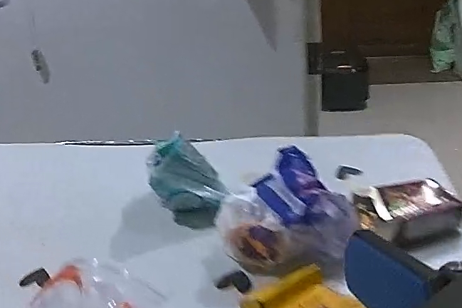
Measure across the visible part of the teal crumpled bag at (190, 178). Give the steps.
Actual size ≈ 5.8 cm
Endpoints: (161, 204), (209, 163)
Size in the image = √((209 − 161)² + (204 − 163)²) = 63 px
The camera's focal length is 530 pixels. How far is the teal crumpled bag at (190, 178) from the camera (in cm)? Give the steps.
Distance = focal length × actual size / size in the image = 530 × 5.8 / 63 = 48.8 cm
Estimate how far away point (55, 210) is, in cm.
51.9
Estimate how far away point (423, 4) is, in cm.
297.9
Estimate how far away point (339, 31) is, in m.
3.15
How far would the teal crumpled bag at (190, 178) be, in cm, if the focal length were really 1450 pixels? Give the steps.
Distance = focal length × actual size / size in the image = 1450 × 5.8 / 63 = 133.5 cm
